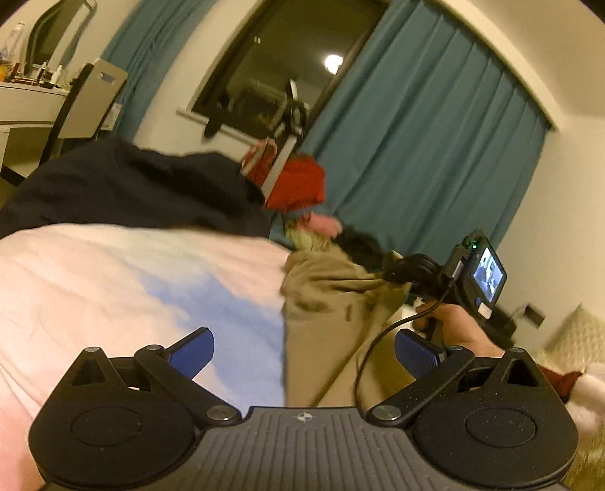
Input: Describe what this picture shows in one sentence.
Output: A bedroom is seen past a black gripper with blue pads, with clothes piled on a bed, blue curtains by a dark window, and a hand holding a device with a small lit screen.
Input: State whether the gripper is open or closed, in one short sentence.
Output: The gripper is open.
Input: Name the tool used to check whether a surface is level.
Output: A spirit level
Input: How much distance separates the camera from the white bed at (x=113, y=280)? Report lengths in centimetres.
Output: It's 26.0cm away.
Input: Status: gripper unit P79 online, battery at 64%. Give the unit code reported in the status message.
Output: Unit P79
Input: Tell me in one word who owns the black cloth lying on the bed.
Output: Unknown
